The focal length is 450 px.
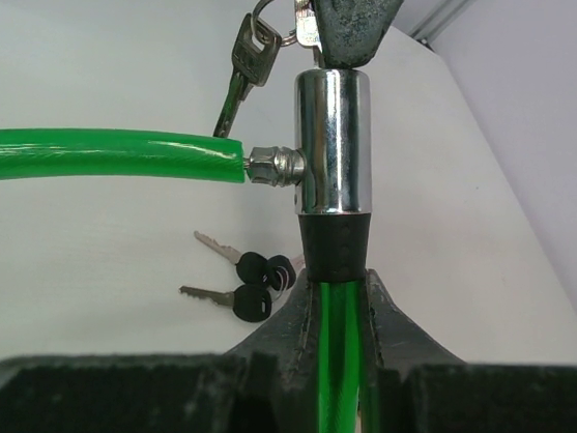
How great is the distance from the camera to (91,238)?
23.4cm

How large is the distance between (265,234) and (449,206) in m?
0.276

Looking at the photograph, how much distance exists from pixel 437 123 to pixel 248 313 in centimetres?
45.6

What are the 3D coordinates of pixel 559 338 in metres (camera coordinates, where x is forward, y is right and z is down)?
(0.493, 0.324, 0.146)

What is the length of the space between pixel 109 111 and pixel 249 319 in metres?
0.150

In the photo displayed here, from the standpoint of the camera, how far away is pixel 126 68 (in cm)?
30.9

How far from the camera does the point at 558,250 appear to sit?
0.597 m

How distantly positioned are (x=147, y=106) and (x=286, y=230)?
0.122 meters

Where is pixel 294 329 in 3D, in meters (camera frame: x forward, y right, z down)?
(0.092, 0.002, 0.023)

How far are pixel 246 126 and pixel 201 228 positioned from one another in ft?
0.357

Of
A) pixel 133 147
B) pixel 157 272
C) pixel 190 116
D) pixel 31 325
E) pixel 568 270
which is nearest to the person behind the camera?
pixel 133 147

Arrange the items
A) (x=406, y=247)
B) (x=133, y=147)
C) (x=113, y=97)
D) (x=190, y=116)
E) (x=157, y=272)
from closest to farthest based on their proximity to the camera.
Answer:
1. (x=133, y=147)
2. (x=157, y=272)
3. (x=113, y=97)
4. (x=190, y=116)
5. (x=406, y=247)

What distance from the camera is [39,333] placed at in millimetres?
199

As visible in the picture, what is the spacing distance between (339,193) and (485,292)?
0.385 metres

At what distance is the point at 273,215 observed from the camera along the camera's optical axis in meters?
0.318

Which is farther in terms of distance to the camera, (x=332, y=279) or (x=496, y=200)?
(x=496, y=200)

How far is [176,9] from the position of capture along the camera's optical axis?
0.377m

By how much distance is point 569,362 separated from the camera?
476mm

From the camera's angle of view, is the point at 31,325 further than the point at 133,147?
Yes

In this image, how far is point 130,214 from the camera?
0.831ft

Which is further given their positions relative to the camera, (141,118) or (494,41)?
(494,41)

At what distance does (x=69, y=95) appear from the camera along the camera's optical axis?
0.892ft

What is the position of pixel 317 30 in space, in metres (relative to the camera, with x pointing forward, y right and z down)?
(0.120, 0.008, -0.050)
